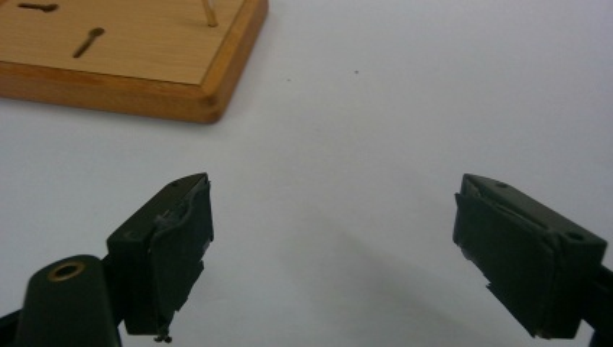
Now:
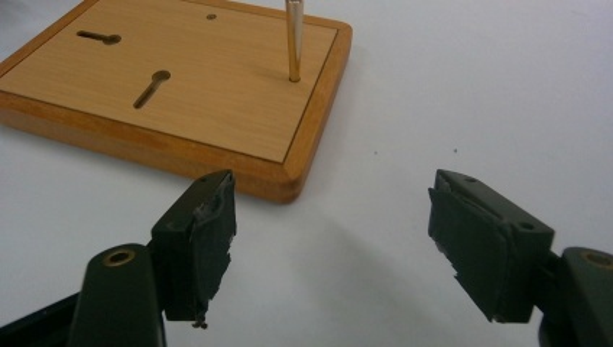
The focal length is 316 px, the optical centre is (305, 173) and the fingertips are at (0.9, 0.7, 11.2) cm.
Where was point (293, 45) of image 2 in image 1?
out of view
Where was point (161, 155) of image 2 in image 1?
[98, 91]
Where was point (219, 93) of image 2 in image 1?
[147, 40]
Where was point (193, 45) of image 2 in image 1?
[124, 6]
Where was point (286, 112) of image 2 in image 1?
[205, 48]
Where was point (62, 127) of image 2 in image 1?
[8, 79]
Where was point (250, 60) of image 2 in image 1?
[175, 13]
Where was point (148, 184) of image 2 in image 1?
[92, 123]
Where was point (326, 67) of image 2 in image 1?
[241, 13]
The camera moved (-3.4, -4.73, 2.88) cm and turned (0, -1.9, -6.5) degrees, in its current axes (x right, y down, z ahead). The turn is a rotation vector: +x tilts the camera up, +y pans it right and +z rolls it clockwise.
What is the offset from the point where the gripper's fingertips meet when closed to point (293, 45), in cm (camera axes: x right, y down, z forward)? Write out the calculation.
Match in image 1: out of view, so can't triangulate
Estimated depth ≈ 15.2 cm
Right of the camera = (x - centre x) * depth / focal length = (293 - 305) * 15.2 / 316 = -0.6 cm
Down from the camera = (y - centre y) * depth / focal length = (45 - 173) * 15.2 / 316 = -6.2 cm
From the fingertips = (right, down, depth) - fingertips = (-0.6, -6.2, 15.2) - (0.9, 0.7, 11.2) = (-1.5, -6.9, 4.0) cm
Between the fingers? no
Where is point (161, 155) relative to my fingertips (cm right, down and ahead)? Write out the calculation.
Match in image 1: (98, 91)
Lens distortion: small
Corrected for the turn = (98, 91) rotated by (0, 1.9, 6.5) degrees = (123, 71)
Shift in y = 71 - 155 = -84 px
Pixels from centre = 71 - 173 = -102 px
Depth = (focal length * move down - pixels from centre * move ahead) / shift = (316 * (-4.73) - (-102) * 2.88) / (-84) = (-1494.68 - (-293.76)) / (-84) = -1200.92 / (-84) = 14.3 cm
Right of the camera = (x - centre x) * depth / focal length = (161 - 305) * 14.3 / 316 = -6.5 cm
Down from the camera = (y - centre y) * depth / focal length = (155 - 173) * 14.3 / 316 = -0.8 cm
From the fingertips = (right, down, depth) - fingertips = (-6.5, -0.8, 14.3) - (0.9, 0.7, 11.2) = (-7.4, -1.5, 3.1) cm
Between the fingers? no
